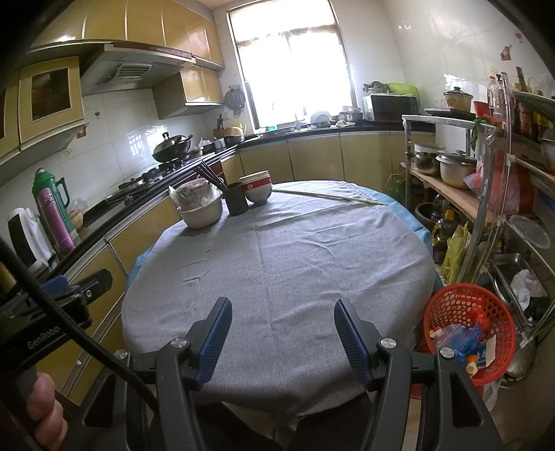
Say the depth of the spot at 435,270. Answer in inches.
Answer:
14.1 inches
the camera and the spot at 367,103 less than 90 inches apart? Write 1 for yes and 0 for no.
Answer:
1
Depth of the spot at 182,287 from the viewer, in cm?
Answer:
46.3 centimetres
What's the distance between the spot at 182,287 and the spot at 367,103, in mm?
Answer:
1991 millimetres
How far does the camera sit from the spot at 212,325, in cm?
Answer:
9.1 centimetres
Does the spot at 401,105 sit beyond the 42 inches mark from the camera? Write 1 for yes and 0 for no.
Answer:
1
